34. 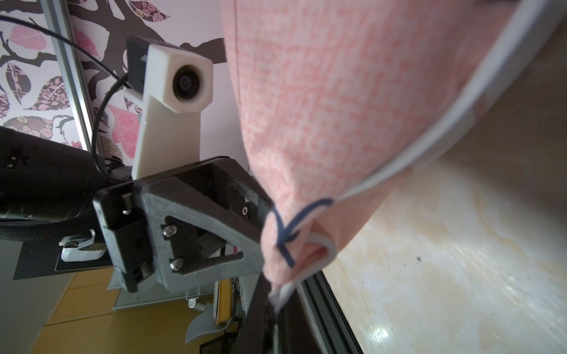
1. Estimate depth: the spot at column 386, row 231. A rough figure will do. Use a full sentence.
The camera depth at the spot at column 386, row 231 is 0.18 m.
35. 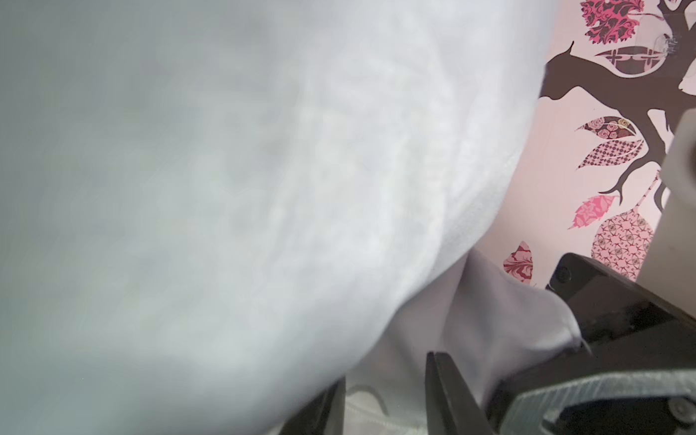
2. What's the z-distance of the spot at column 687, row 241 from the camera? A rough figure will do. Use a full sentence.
In this image, the depth of the spot at column 687, row 241 is roughly 0.11 m.
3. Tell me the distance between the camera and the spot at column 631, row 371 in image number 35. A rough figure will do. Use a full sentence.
The estimated depth of the spot at column 631, row 371 in image number 35 from the camera is 0.09 m.
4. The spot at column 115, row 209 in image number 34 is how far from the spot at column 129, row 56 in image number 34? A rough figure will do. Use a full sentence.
The vector from the spot at column 129, row 56 in image number 34 to the spot at column 115, row 209 in image number 34 has a length of 0.09 m.
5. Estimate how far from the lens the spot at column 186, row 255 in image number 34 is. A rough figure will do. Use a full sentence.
From the look of it, the spot at column 186, row 255 in image number 34 is 0.13 m from the camera.
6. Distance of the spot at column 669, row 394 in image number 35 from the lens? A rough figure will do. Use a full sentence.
The spot at column 669, row 394 in image number 35 lies at roughly 0.09 m from the camera.
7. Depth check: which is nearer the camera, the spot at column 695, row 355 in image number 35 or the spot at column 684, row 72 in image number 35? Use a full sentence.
From the camera's viewpoint, the closer of the spot at column 695, row 355 in image number 35 and the spot at column 684, row 72 in image number 35 is the spot at column 695, row 355 in image number 35.
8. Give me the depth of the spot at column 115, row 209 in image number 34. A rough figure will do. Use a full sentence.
Along the camera's viewing axis, the spot at column 115, row 209 in image number 34 is 0.12 m out.
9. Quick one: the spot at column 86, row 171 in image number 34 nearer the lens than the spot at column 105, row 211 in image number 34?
no
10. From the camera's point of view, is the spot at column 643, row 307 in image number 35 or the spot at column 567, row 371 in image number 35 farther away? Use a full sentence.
Of the spot at column 567, row 371 in image number 35 and the spot at column 643, row 307 in image number 35, the more remote from the camera is the spot at column 643, row 307 in image number 35.
